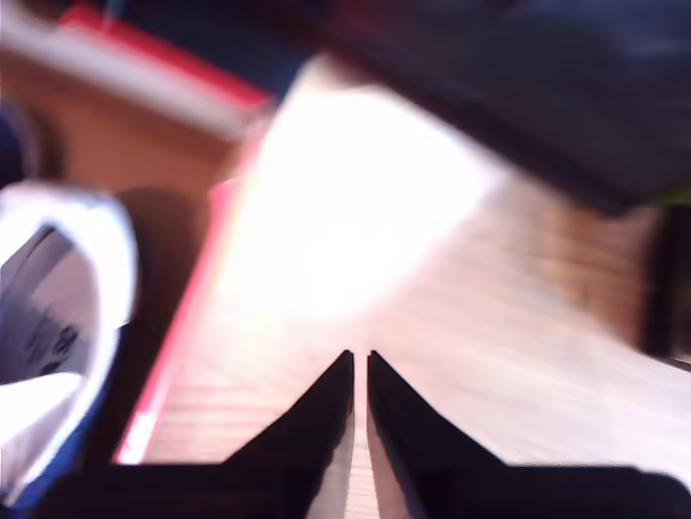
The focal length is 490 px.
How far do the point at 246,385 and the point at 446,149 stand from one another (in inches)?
8.29

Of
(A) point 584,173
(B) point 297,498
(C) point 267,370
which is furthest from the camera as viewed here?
(C) point 267,370

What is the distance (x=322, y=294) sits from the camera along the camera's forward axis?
0.319m

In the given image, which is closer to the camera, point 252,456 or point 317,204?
point 252,456

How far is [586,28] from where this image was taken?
16.2cm

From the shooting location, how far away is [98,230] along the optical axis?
0.751 feet

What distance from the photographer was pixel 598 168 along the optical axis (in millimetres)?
218

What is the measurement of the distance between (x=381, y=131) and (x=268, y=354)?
17.0 centimetres

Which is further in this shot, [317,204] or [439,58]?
[317,204]

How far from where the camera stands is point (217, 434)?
29.4 centimetres

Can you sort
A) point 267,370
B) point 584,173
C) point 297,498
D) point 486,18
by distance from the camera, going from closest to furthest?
point 297,498
point 486,18
point 584,173
point 267,370

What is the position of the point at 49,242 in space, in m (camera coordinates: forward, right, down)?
(0.231, -0.142, -0.008)

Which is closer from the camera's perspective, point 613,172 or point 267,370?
point 613,172

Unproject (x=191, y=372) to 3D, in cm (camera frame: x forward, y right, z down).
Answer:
(29.6, -9.6, 6.8)

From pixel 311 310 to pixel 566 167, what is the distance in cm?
17.1

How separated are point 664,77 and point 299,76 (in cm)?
23.0

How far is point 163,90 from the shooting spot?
0.215 metres

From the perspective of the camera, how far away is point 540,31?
0.169 meters

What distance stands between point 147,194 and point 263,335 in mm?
112

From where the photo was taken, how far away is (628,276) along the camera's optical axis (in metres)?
0.369

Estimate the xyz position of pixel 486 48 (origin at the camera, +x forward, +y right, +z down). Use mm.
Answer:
(184, 50, -79)

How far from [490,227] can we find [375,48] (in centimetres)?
18.2

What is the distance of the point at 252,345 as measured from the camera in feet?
1.001
